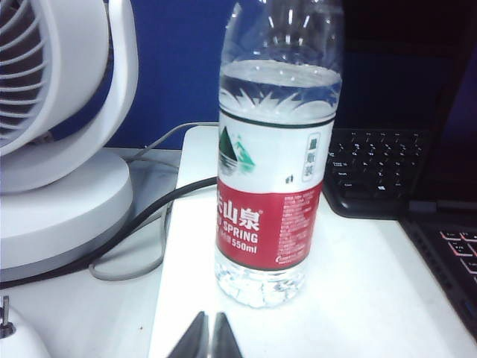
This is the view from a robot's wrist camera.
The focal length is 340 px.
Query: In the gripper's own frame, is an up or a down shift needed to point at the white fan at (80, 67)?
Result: Up.
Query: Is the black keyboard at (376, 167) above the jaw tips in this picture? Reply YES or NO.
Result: YES.
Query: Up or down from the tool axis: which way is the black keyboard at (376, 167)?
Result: Down.
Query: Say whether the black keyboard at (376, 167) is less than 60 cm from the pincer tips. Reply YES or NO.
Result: YES.
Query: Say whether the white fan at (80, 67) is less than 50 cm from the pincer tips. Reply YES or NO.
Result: YES.
